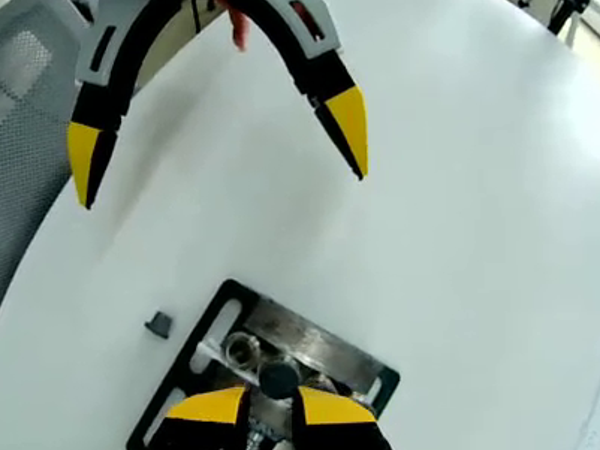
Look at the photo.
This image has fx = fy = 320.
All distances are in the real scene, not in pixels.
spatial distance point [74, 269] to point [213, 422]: 8 inches
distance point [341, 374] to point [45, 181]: 12 inches
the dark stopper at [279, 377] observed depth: 5 inches
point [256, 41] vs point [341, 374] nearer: Point [341, 374]
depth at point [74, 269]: 8 inches
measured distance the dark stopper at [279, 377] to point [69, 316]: 7 inches
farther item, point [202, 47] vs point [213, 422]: Point [202, 47]
